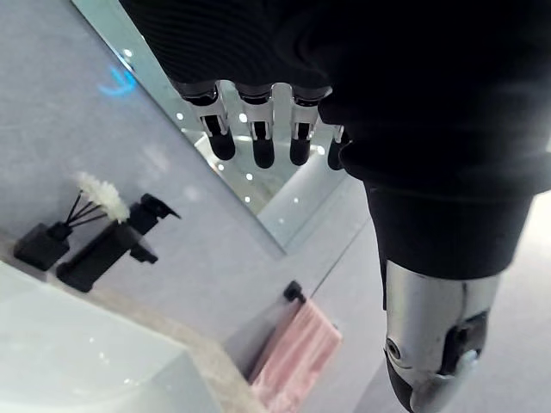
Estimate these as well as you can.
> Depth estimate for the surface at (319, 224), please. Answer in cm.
85.7
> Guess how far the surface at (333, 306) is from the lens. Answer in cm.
98.4
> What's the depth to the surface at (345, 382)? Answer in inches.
44.3
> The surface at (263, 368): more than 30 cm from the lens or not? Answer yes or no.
Yes
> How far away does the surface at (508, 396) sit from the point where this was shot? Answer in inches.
38.7
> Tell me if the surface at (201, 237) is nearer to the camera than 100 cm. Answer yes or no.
Yes
